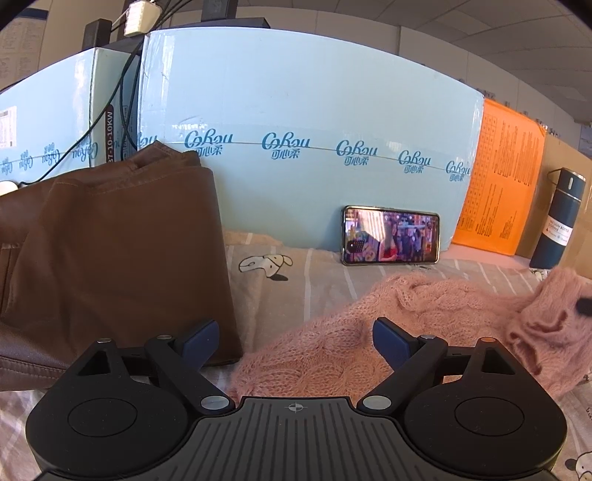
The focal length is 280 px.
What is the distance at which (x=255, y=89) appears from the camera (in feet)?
0.84

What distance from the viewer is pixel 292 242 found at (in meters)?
0.35

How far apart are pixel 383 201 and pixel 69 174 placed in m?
0.37

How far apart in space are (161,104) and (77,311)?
0.745ft

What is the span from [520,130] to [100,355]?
2.003 feet

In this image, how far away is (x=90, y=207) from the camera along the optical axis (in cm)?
18.6

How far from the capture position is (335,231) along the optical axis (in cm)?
35.4

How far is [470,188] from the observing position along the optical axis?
41.7 cm

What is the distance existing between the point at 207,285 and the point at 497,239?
1.734 ft

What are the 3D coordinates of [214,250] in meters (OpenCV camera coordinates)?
(-0.063, -0.004, 0.201)

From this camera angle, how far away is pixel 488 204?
42.2 cm

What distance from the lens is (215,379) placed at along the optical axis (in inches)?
6.44

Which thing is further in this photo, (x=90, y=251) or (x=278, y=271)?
(x=278, y=271)

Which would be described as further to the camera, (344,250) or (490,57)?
(490,57)

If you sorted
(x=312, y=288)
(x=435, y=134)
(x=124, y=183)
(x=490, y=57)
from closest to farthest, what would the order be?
(x=124, y=183) → (x=312, y=288) → (x=435, y=134) → (x=490, y=57)

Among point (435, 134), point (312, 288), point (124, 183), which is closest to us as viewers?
point (124, 183)

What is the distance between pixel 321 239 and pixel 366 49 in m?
0.25

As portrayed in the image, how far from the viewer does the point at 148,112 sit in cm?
24.1

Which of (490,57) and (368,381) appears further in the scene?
(490,57)

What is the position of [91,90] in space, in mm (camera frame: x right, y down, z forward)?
(-252, -202, 221)

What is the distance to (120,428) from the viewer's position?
0.04 metres

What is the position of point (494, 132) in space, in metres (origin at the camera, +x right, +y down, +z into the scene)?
(0.347, -0.218, 0.363)

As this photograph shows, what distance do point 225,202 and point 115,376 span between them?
0.880ft
